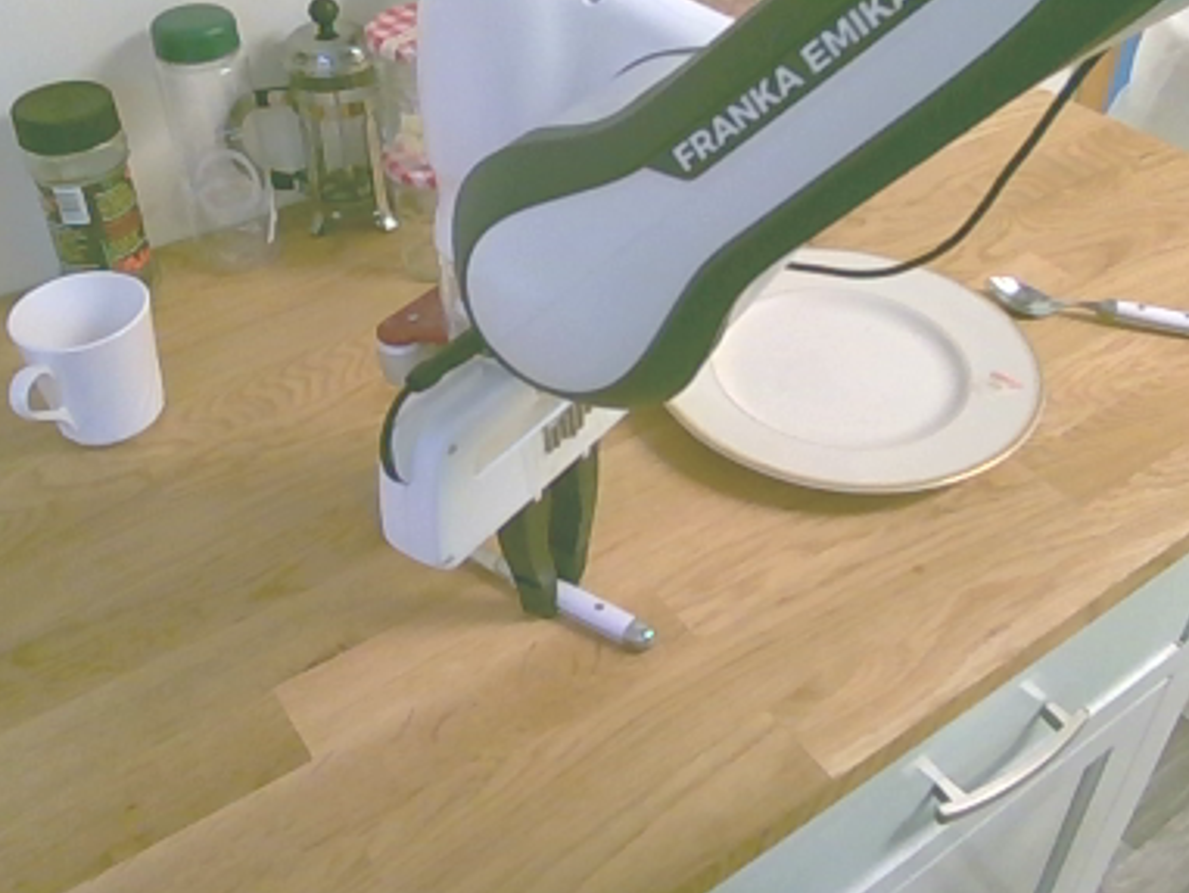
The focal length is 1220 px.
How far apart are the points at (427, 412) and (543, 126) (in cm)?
13.0
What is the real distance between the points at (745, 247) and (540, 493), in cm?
27.0
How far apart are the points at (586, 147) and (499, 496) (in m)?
0.23
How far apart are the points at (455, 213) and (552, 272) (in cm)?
14.3
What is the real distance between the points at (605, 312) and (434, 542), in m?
0.19
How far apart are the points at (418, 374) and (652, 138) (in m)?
0.19
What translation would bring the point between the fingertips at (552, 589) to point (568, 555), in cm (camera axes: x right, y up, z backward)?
0.8, 1.9, 0.4
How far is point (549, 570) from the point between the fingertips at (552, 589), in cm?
3.7
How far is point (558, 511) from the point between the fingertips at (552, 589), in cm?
4.8
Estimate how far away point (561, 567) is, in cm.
66.3
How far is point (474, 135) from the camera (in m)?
0.48
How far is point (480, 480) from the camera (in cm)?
53.6
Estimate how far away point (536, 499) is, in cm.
59.3
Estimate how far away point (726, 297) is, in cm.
36.5
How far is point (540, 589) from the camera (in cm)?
62.8
